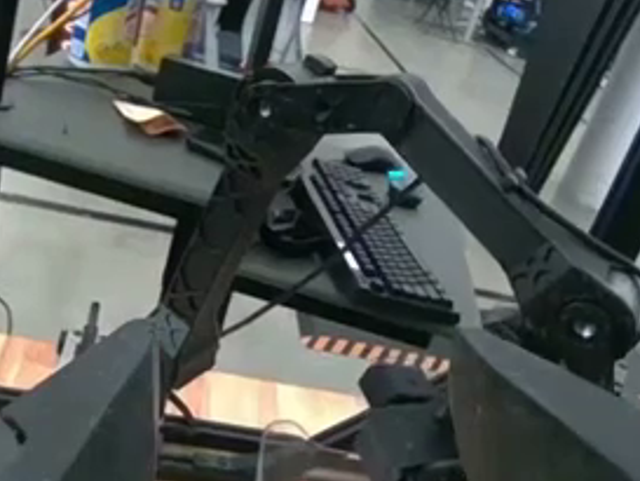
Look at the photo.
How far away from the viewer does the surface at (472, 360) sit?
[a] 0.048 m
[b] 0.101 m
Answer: [b] 0.101 m
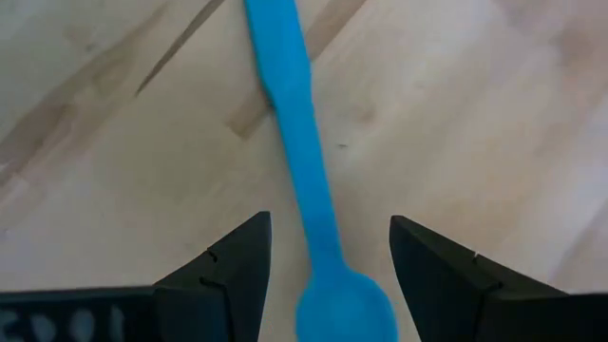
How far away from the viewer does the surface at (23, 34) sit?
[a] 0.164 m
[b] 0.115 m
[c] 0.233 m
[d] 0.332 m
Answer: [b] 0.115 m
